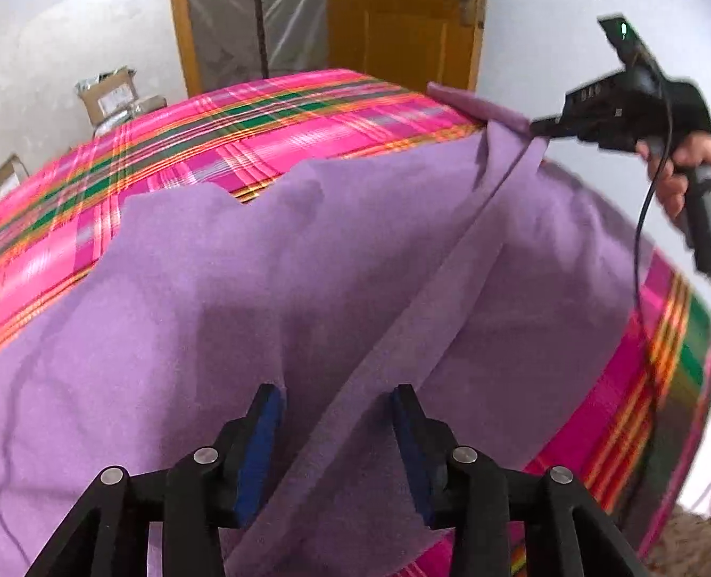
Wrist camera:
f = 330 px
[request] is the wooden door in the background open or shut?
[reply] it looks shut
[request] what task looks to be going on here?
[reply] a purple cloth is being folded or spread out using grippers.
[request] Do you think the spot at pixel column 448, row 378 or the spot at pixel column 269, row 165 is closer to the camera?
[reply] The spot at pixel column 448, row 378.
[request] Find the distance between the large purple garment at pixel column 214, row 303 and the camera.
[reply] About 5.8 in.
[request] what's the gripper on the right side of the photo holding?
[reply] the edge of the purple cloth
